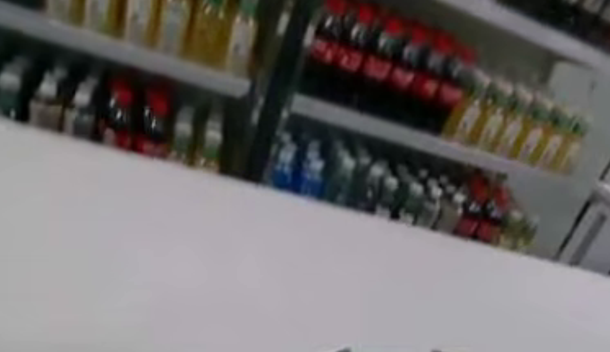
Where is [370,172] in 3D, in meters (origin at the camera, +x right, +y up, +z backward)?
(0.178, 0.007, -1.453)

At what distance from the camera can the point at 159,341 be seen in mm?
361

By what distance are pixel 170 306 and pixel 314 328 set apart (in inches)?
4.42

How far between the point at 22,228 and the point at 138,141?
923 mm

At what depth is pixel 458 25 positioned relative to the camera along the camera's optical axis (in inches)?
63.92

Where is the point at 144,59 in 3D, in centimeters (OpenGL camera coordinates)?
(-34.1, 24.6, -123.9)

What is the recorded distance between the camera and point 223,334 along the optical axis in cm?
38.5

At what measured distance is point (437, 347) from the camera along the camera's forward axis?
17.94 inches

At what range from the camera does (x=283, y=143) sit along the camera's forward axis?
1464mm

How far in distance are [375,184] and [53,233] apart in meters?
1.099

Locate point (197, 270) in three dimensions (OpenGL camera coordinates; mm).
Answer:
(-87, -78, -444)

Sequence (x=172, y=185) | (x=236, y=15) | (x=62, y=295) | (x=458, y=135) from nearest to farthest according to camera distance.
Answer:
(x=62, y=295) → (x=172, y=185) → (x=236, y=15) → (x=458, y=135)

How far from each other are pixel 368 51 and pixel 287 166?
0.347 meters

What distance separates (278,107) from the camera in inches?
48.90

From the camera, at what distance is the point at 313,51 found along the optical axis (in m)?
1.305

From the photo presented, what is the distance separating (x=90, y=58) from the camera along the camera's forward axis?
1448mm

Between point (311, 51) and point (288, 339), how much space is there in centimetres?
99.1

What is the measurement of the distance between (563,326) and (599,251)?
2309mm

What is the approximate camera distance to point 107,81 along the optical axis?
4.598 ft

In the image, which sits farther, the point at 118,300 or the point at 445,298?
the point at 445,298

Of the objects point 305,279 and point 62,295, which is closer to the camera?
point 62,295

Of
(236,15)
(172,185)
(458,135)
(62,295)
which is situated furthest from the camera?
(458,135)

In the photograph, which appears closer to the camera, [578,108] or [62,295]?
[62,295]
